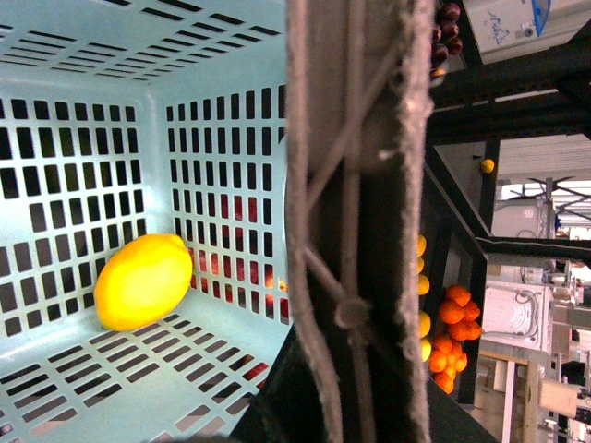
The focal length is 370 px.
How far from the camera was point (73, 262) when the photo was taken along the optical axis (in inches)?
11.19

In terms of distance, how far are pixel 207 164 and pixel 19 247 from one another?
14.3 centimetres

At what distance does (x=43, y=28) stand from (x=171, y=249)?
0.610 ft

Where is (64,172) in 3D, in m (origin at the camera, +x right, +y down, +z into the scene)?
(-0.169, -0.039, 0.268)

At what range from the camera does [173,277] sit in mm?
311

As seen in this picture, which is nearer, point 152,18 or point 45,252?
point 152,18

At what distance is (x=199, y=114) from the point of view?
28.5 centimetres

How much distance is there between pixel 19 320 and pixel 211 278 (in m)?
0.14

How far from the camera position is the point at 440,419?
0.06 meters

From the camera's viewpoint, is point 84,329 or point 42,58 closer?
point 42,58

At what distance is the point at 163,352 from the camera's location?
0.28m

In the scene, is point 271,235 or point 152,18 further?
point 271,235

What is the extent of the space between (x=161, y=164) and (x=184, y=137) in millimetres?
40

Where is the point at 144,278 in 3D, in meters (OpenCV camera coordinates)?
(-0.120, 0.042, 0.294)

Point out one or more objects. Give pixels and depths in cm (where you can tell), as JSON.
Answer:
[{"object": "handle", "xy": [355, 212]}, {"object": "slotted basket wall", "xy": [55, 370], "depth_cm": 26.1}, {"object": "lemon", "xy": [142, 281], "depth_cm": 29.3}]

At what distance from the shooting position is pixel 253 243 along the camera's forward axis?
0.937 feet

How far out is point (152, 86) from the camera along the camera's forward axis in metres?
0.29

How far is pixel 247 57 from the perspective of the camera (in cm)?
23.3
